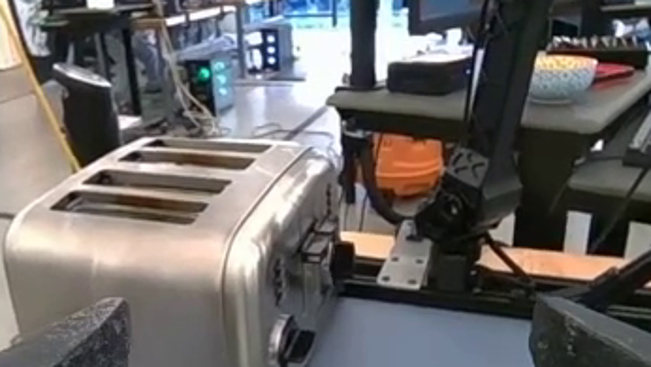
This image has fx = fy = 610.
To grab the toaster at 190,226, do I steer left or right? left
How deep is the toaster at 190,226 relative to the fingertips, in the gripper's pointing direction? approximately 0.353m
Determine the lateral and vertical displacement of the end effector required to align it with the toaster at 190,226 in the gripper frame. left 0.082m; down 0.105m
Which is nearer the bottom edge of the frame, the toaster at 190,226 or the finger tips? the finger tips
